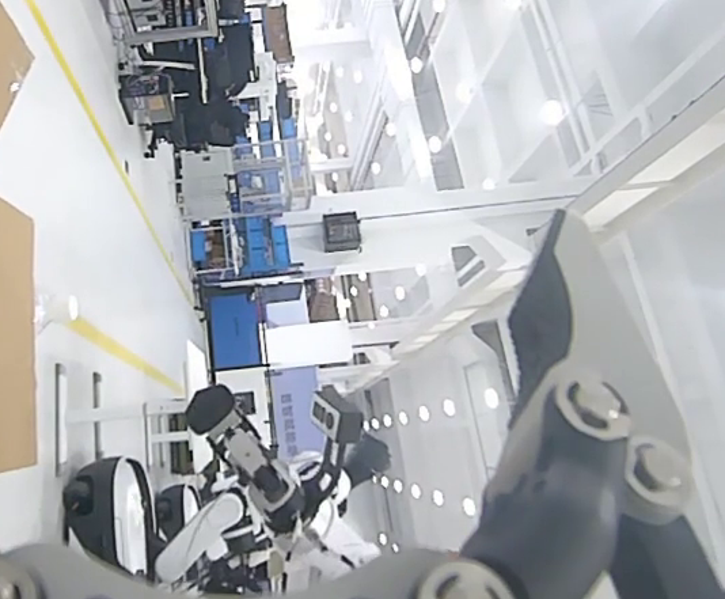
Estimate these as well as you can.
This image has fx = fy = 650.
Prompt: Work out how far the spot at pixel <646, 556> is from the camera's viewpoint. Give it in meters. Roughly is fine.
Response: 0.10 meters

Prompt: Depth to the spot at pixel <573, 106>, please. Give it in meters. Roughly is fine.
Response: 5.74 meters

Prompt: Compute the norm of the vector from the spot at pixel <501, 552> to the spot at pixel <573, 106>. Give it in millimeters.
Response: 6176 millimeters

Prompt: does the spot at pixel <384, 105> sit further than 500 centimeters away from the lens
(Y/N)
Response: Y

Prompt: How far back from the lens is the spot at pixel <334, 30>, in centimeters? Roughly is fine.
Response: 713 centimeters

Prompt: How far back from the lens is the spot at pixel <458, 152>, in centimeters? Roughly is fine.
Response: 721 centimeters

